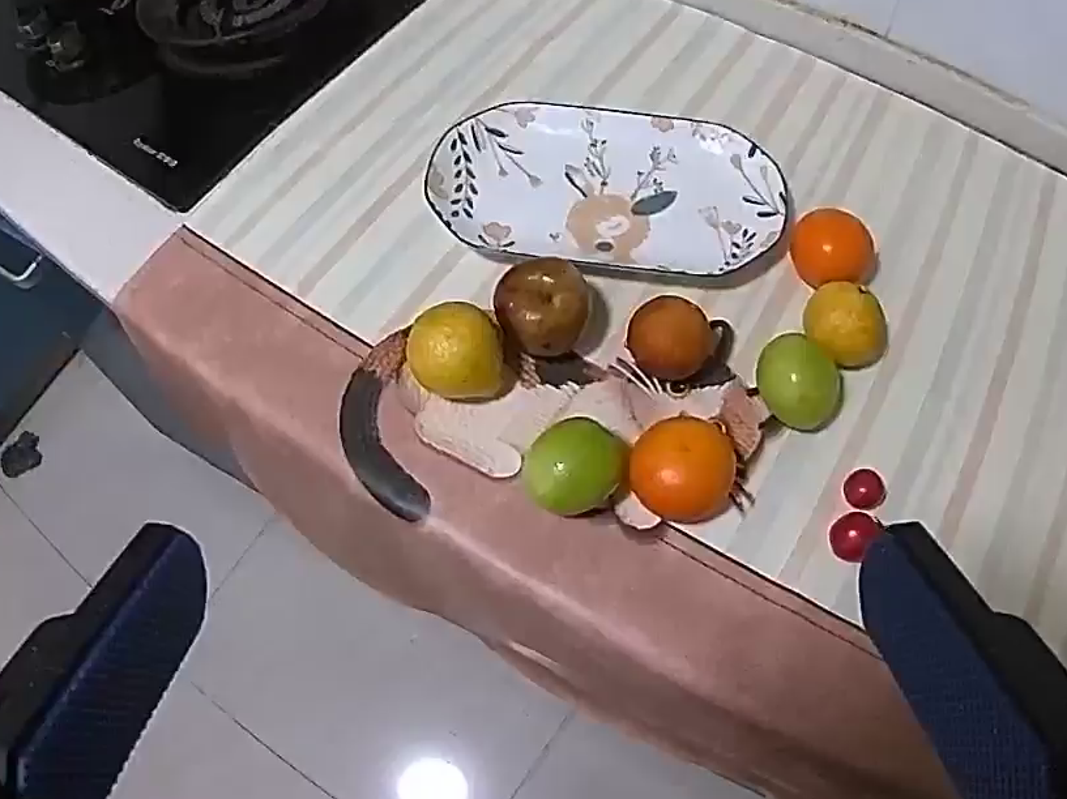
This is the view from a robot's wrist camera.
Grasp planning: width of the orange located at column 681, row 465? around 6.6 centimetres
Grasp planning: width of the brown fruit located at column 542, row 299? around 5.9 centimetres
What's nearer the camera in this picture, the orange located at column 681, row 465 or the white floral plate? the orange
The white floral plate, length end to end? around 28.0 centimetres
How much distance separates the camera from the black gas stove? around 73.9 centimetres
